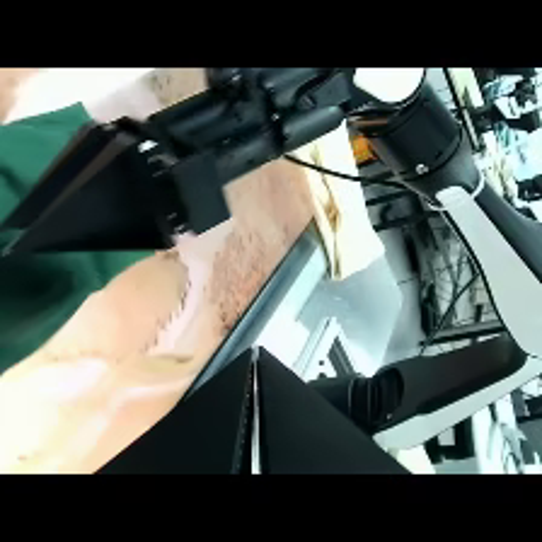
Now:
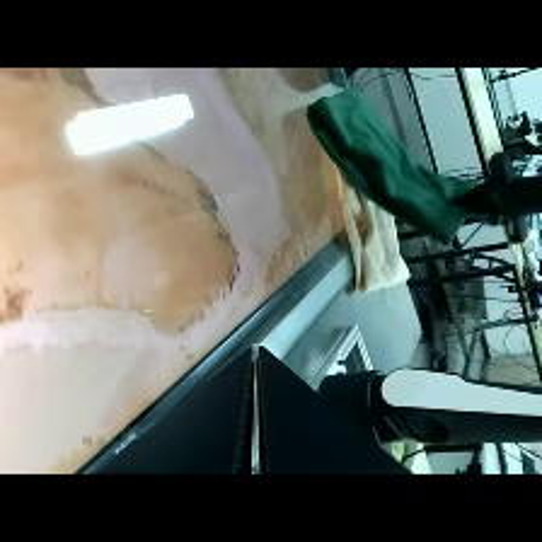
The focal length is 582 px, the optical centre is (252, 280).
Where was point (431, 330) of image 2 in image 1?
[418, 261]
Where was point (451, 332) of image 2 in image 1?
[437, 260]
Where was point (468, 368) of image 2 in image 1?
[455, 293]
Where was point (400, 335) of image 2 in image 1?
[381, 308]
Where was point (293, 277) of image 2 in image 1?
[267, 284]
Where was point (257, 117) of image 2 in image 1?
hidden
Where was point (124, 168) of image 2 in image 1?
hidden
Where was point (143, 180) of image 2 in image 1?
hidden
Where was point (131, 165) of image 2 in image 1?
hidden
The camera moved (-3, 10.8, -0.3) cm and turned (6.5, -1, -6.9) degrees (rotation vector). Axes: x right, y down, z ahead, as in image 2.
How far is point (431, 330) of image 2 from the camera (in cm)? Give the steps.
Match in image 1: (418, 261)
Lens distortion: small
Corrected for the turn = (418, 261) rotated by (-6.5, 1, 6.9) degrees = (427, 348)
Parallax in y = 348 − 330 = 18 px
Pixels from centre = 348 − 280 = 68 px
Depth = (focal length × move down − pixels from centre × move ahead) ÷ parallax = (582 × 10.8 − 68 × (-0.3)) ÷ 18 = (6285.6 − (-20.4)) ÷ 18 = 6306 ÷ 18 = 350.3 cm
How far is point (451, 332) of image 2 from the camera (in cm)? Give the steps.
Match in image 1: (437, 260)
Lens distortion: small
Corrected for the turn = (437, 260) rotated by (-6.5, 1, 6.9) degrees = (446, 349)
Parallax in y = 349 − 332 = 17 px
Pixels from centre = 349 − 280 = 69 px
Depth = (focal length × move down − pixels from centre × move ahead) ÷ parallax = (582 × 10.8 − 69 × (-0.3)) ÷ 17 = (6285.6 − (-20.7)) ÷ 17 = 6306.3 ÷ 17 = 371.0 cm
